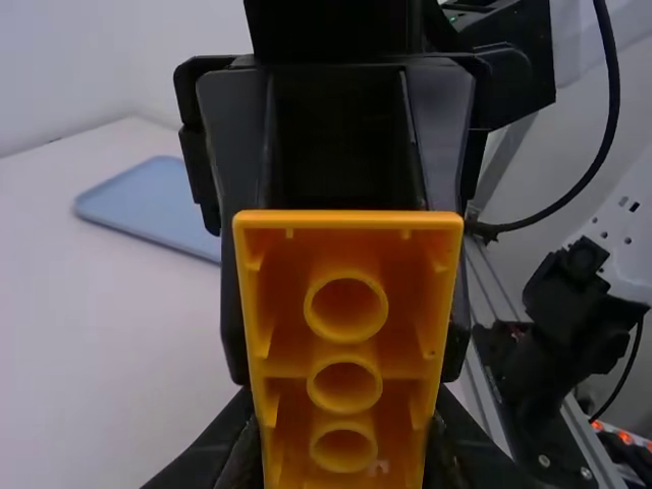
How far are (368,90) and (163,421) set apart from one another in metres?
0.306

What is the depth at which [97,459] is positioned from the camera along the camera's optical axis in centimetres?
27.3

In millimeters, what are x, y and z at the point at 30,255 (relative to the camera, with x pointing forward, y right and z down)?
(414, -321, 7)

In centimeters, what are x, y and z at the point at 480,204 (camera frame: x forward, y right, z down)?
(87.3, 32.0, -9.7)

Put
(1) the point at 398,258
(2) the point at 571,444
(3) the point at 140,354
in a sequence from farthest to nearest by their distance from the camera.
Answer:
(2) the point at 571,444
(3) the point at 140,354
(1) the point at 398,258

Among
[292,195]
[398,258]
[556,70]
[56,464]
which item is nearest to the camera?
[398,258]

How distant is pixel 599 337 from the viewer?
1.111 feet

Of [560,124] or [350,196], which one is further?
[560,124]

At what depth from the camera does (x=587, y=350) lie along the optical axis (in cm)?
34.6

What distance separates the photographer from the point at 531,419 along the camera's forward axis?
40.1 cm

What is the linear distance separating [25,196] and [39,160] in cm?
11.5

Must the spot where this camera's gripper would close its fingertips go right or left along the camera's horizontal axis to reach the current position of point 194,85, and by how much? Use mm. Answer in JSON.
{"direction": "left", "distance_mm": 45}

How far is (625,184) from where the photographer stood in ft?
1.067

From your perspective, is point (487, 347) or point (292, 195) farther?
point (487, 347)

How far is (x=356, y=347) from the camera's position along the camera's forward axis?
0.070 m

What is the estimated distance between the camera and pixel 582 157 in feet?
2.477

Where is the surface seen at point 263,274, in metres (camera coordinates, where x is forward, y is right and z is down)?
(0.064, -0.011, 0.004)

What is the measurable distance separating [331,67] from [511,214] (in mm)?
827

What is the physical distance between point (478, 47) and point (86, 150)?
0.678 meters

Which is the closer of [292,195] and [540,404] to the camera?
[292,195]

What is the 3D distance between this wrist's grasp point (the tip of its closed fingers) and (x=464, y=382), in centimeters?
39.6

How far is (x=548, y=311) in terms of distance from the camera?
14.27 inches

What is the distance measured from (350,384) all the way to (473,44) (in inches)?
7.19

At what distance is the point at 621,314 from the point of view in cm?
33.4

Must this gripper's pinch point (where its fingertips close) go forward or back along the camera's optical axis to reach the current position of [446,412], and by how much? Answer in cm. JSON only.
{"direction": "back", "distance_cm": 2.4}

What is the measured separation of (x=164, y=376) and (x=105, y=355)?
0.179ft

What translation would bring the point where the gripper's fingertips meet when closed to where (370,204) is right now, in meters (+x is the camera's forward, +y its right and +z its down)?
(0.042, 0.012, -0.050)
